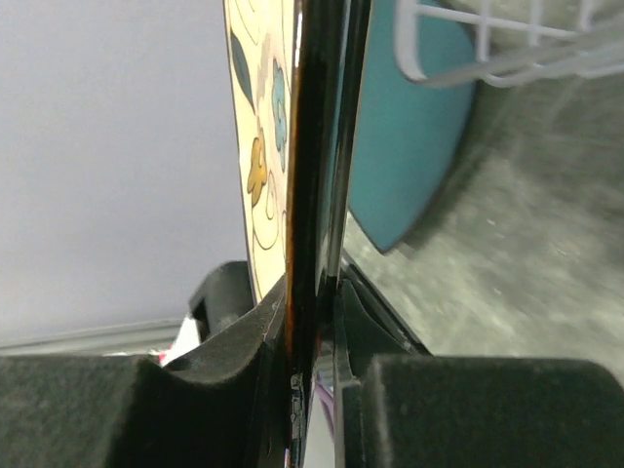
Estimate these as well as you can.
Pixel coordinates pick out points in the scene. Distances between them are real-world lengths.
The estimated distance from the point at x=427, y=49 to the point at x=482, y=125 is 0.07m.
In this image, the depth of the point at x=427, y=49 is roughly 0.29m.
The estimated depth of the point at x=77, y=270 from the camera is 0.63m.
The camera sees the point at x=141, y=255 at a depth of 0.65m.
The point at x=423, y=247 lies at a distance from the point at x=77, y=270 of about 0.52m.
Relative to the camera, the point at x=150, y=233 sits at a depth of 0.64m.
